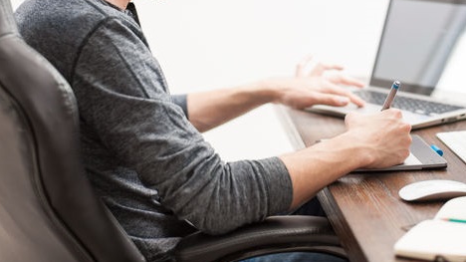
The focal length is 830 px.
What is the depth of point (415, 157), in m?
1.364
